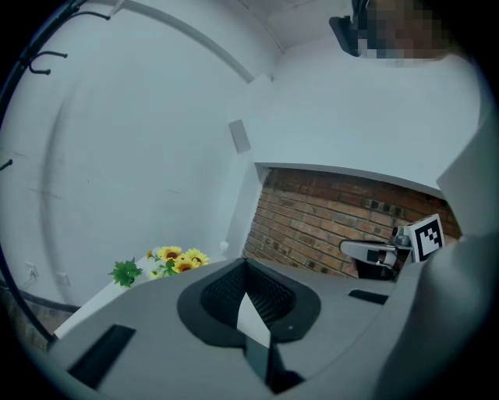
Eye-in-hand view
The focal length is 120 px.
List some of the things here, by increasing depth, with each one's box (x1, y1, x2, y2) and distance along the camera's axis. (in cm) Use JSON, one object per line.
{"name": "green leafy plant", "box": [165, 260, 177, 276], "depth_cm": 30.3}
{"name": "yellow sunflower bouquet", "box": [146, 246, 210, 279], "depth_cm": 31.0}

